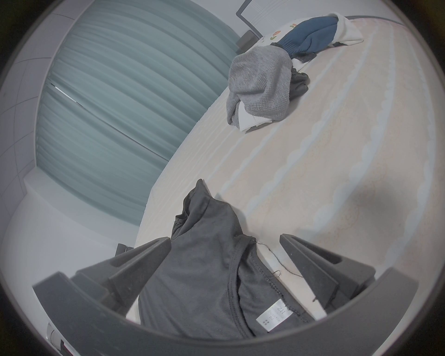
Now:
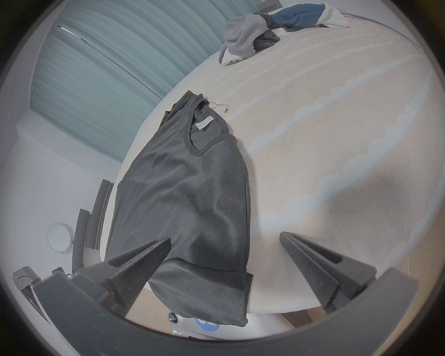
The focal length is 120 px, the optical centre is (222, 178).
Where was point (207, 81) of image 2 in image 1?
[225, 163]
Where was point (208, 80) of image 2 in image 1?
[226, 162]
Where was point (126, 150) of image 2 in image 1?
[139, 212]
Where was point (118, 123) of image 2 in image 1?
[127, 187]
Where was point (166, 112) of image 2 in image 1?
[176, 217]
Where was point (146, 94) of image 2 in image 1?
[151, 156]
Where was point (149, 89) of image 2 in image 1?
[153, 151]
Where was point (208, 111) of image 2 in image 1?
[269, 285]
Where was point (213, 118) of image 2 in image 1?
[286, 311]
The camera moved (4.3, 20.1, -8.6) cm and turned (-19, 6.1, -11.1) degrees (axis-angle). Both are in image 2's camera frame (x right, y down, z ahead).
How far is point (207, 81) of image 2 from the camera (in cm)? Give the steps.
In image 1: (225, 163)
Lens distortion: too large to triangulate
Depth ≈ 33.1 cm
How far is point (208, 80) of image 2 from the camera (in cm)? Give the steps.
In image 1: (226, 162)
Lens distortion: too large to triangulate
Depth ≈ 32.8 cm
